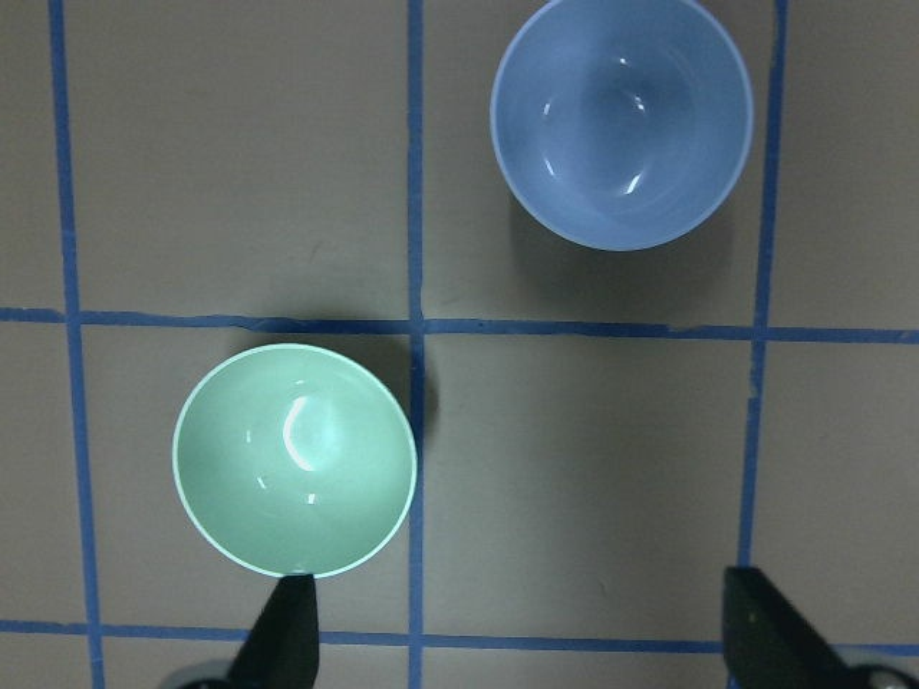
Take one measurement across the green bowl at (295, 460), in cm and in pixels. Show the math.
Actual span ≈ 14.9 cm
Edge pixels: (173, 460), (415, 460)
Span in pixels = 415 - 173 = 242 px
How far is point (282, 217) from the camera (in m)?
0.459
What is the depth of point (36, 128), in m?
0.452
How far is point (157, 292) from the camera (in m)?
0.467
